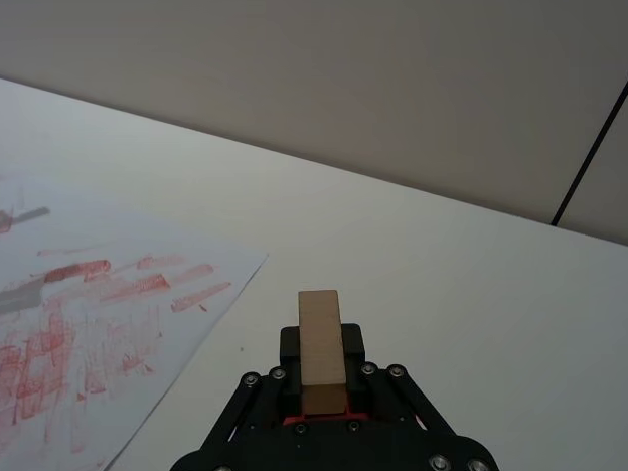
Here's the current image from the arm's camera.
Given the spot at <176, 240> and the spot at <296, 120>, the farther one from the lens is the spot at <296, 120>.
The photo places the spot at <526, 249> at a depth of 32 centimeters.
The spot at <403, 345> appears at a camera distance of 25 centimeters.
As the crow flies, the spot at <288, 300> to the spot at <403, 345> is 8 centimeters.
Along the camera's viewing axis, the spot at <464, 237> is 33 centimeters out.
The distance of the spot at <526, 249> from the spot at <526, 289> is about 5 centimeters.
